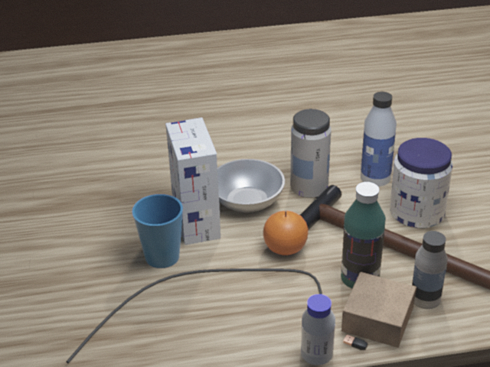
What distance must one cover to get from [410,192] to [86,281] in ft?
1.631

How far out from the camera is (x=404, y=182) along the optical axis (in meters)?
1.274

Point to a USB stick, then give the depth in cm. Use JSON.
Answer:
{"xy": [355, 342], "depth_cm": 112.1}

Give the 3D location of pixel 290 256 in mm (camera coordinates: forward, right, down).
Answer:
(1273, 68, 109)

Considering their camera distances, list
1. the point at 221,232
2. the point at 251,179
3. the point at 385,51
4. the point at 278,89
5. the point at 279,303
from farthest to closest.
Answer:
1. the point at 385,51
2. the point at 278,89
3. the point at 251,179
4. the point at 221,232
5. the point at 279,303

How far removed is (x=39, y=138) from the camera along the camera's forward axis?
1.542 meters

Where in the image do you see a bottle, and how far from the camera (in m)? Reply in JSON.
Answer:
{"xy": [318, 330], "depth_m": 1.066}

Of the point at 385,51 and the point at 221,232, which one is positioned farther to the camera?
the point at 385,51

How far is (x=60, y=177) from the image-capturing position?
4.742ft

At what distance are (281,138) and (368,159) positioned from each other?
203 millimetres

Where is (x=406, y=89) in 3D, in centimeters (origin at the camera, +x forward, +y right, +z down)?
(165.1, 31.3, -18.3)

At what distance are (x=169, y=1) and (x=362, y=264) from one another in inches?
108.98

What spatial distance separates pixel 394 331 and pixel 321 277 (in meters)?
0.162

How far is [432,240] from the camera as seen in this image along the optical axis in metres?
1.126

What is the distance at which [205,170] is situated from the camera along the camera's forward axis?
4.013 feet

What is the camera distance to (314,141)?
1.310 metres

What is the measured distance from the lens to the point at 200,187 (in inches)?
48.80

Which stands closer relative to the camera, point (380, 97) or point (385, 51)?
point (380, 97)

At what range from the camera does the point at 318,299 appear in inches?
42.13
